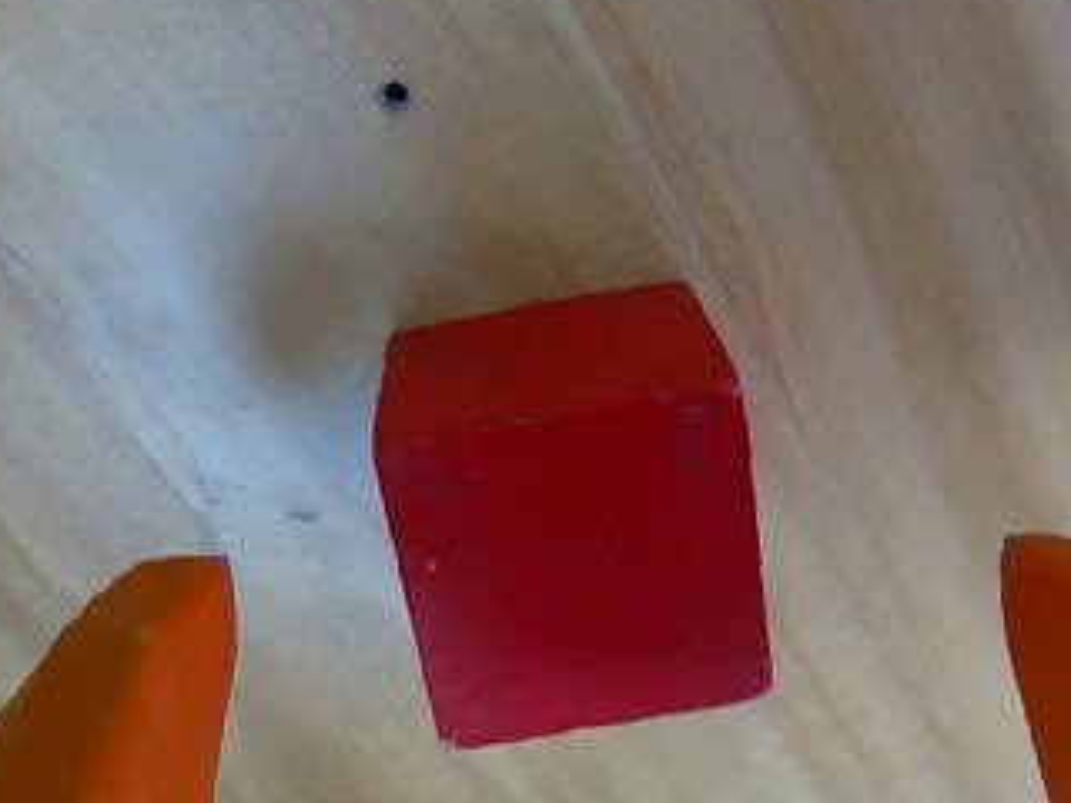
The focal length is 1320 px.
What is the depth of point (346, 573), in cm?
19.0
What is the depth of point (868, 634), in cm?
19.9
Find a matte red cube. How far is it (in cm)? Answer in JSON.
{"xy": [560, 443], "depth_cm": 13.8}
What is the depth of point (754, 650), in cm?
15.1
